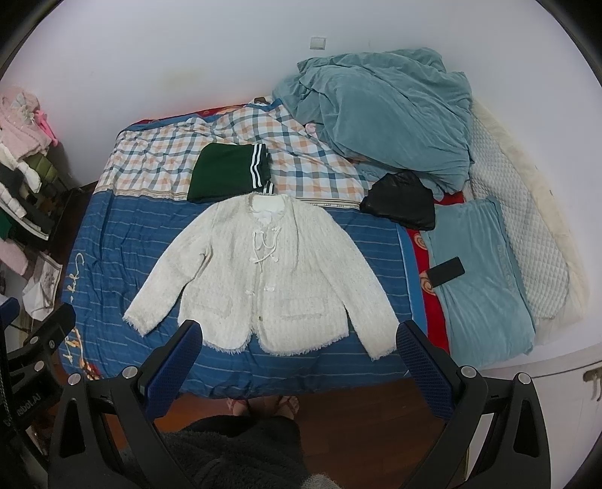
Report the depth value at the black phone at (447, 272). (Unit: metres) 0.811 m.
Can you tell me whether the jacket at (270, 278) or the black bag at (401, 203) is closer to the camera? The jacket.
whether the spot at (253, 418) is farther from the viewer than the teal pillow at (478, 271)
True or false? True.
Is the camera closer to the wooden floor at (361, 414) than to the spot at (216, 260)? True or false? False.
